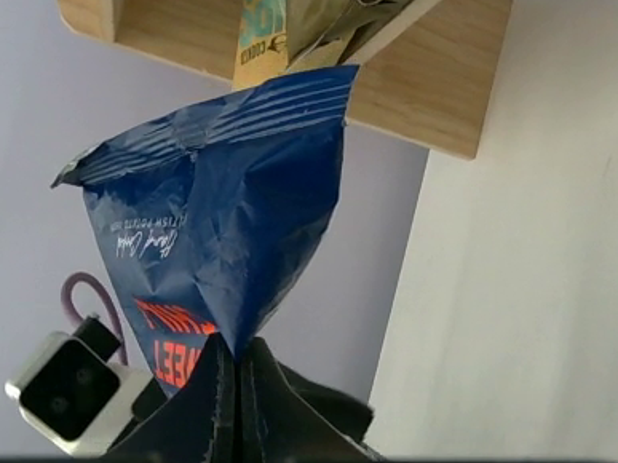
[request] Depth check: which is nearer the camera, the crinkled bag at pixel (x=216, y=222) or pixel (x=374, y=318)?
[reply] crinkled bag at pixel (x=216, y=222)
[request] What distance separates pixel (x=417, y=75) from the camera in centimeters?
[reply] 71.7
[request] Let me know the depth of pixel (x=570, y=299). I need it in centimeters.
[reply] 52.1
